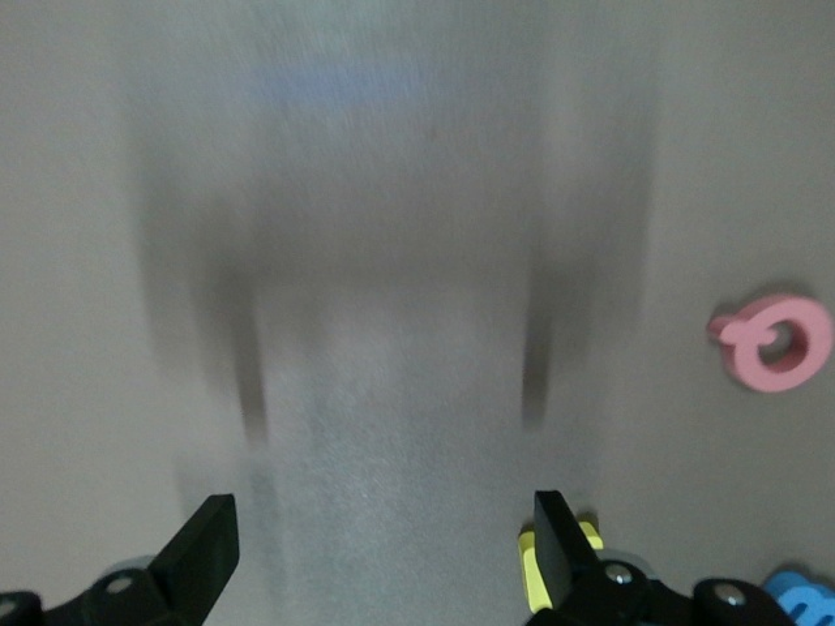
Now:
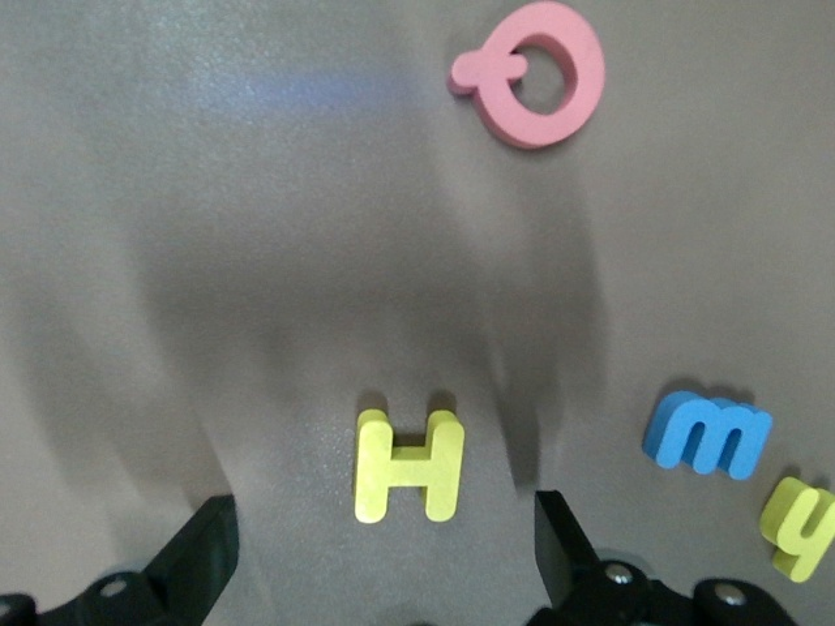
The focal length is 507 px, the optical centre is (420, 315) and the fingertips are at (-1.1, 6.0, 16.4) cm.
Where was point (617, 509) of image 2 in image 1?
out of view
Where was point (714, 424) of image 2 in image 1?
[814, 607]
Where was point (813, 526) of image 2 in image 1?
out of view
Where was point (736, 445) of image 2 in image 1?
out of view
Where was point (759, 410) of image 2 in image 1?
out of view
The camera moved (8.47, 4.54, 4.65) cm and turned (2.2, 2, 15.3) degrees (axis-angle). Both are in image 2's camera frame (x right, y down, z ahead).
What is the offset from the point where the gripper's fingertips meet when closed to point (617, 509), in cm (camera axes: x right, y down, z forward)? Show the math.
In image 1: out of view, so can't triangulate
Depth by eye ~ 16.5 cm
Right of the camera = (x - centre x) * depth / focal length = (617 - 420) * 16.5 / 507 = 6.4 cm
Down from the camera = (y - centre y) * depth / focal length = (509 - 315) * 16.5 / 507 = 6.3 cm
Offset = (right, down, depth) - fingertips = (6.4, 6.3, 16.5) - (-1.1, 6.0, 16.4) = (7.5, 0.3, 0.1) cm
If I closed now, would that point be between the fingertips? no
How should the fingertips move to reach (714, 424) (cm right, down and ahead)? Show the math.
In image 1: (814, 607)
Lens distortion: small
Corrected for the turn = (814, 607) rotated by (-2.2, -2, -15.3) degrees = (858, 512)
Shift in x = 858 - 714 = 144 px
Pixels from centre = 858 - 420 = 438 px
Depth = (focal length * move right - pixels from centre * move ahead) / shift = (507 * 8.47 - 438 * 4.65) / 144 = (4294.29 - 2036.7) / 144 = 2257.59 / 144 = 15.7 cm
Right of the camera ~ 9.3 cm
Down from the camera ~ 3.4 cm
Offset = (right, down, depth) - fingertips = (9.3, 3.4, 15.7) - (-1.1, 6.0, 16.4) = (10.4, -2.6, -0.7) cm
If I closed now, would that point be between the fingertips? no
